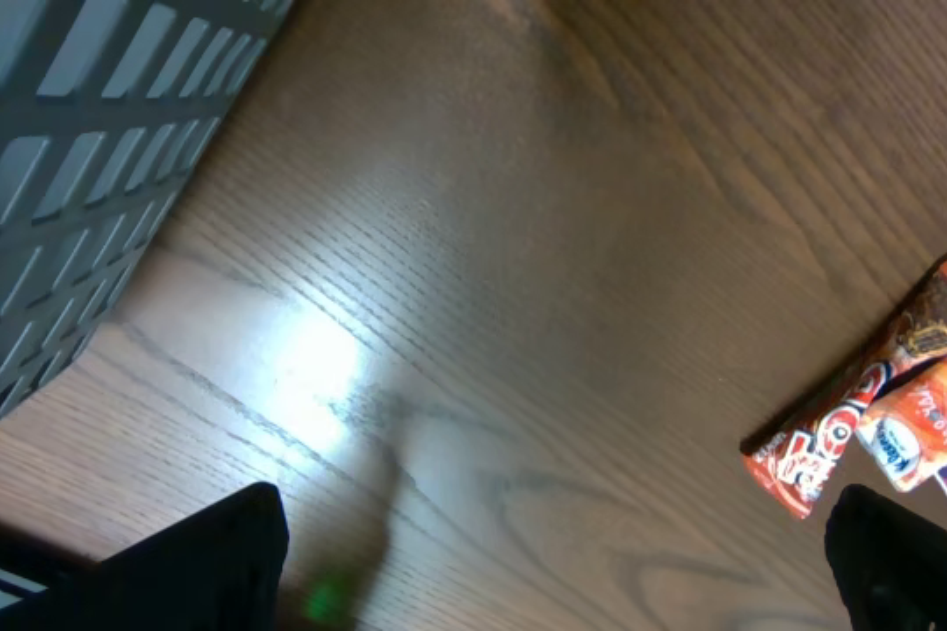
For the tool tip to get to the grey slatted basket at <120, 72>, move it 104 mm left, 65 mm up and 77 mm forward.
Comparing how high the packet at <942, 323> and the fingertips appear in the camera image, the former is higher.
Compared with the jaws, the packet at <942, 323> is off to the right.
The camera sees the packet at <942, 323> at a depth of 324 mm.
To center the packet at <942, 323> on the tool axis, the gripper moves 223 mm right and 74 mm down.
